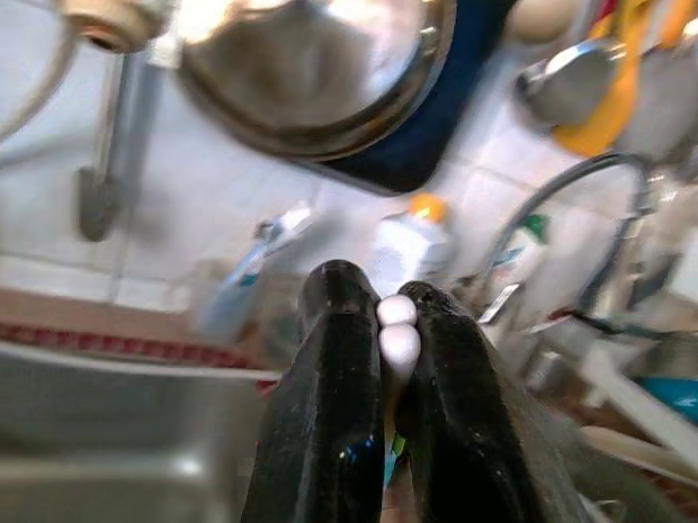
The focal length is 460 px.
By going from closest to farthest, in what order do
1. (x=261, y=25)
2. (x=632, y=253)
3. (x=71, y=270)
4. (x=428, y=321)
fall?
(x=428, y=321), (x=261, y=25), (x=632, y=253), (x=71, y=270)

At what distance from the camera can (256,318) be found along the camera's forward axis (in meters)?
0.492

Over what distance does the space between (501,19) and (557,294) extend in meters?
0.445

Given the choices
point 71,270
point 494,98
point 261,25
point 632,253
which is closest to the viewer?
point 261,25

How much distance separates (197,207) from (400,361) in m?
0.463

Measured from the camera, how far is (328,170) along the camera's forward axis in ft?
1.659

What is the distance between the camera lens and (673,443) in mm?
572

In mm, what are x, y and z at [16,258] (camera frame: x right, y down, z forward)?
(-340, -3, 458)

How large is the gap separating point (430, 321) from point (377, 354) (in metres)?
0.012

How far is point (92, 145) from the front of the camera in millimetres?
436

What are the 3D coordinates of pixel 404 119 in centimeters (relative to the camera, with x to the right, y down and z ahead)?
(5.6, -14.4, 45.7)

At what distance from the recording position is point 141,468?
496 mm

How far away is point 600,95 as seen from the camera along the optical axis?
0.552 m

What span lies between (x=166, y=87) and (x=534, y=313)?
2.021ft

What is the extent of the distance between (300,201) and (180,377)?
23.2 cm

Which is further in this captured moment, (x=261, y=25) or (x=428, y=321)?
(x=261, y=25)

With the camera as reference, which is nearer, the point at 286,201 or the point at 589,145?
the point at 286,201

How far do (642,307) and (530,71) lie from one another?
44.4 centimetres

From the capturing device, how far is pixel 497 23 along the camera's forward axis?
0.469 m

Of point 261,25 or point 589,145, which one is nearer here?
point 261,25

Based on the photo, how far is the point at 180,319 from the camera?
51.3cm

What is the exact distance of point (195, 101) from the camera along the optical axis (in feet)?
1.431

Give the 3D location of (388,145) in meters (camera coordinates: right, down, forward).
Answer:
(0.043, -0.126, 0.487)
